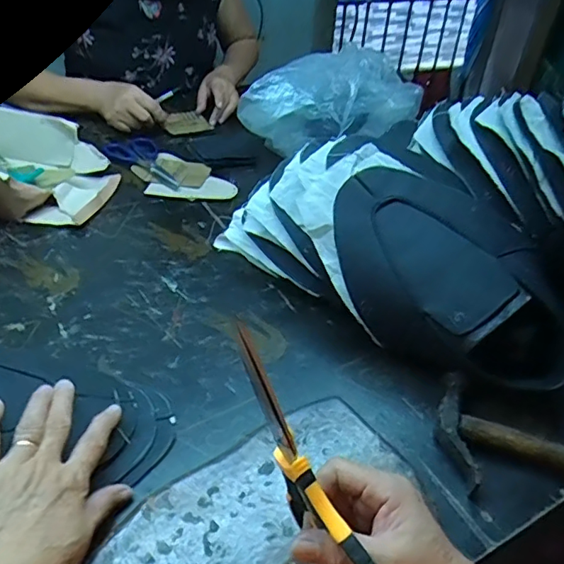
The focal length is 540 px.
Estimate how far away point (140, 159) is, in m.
0.835
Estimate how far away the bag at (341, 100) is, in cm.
89.2
